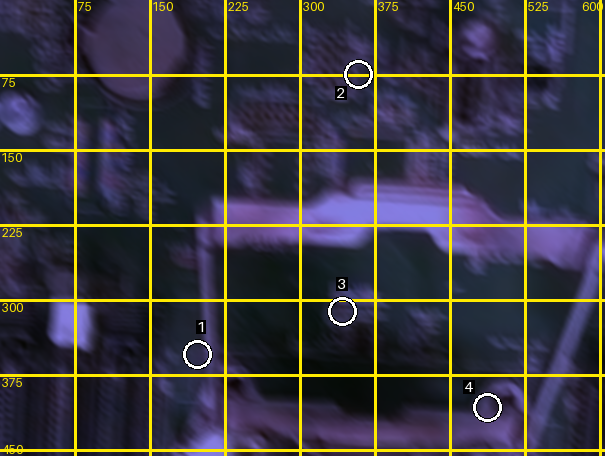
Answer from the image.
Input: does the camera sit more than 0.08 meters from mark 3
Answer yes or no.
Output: yes
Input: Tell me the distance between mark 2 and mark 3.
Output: 0.049 meters
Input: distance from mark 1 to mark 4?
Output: 0.062 meters
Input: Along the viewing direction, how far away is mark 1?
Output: 0.184 meters
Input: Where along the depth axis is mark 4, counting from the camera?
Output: 0.183 meters
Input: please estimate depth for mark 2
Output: 0.185 meters
